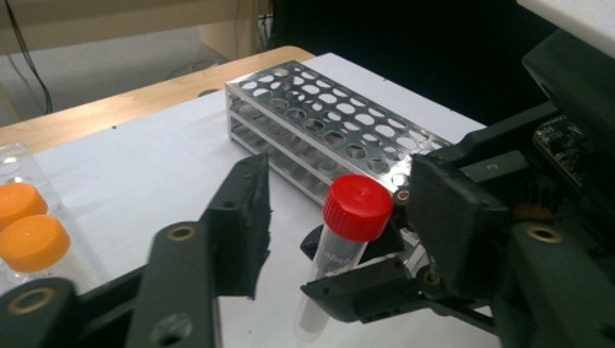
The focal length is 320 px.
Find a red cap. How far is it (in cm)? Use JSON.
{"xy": [357, 209], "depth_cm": 9.7}
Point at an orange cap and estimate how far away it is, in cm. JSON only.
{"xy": [35, 239], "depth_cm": 12.1}
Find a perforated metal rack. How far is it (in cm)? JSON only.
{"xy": [329, 134], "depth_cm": 28.0}
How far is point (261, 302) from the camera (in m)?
0.24
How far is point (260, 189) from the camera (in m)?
0.08
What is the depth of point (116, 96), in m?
0.44
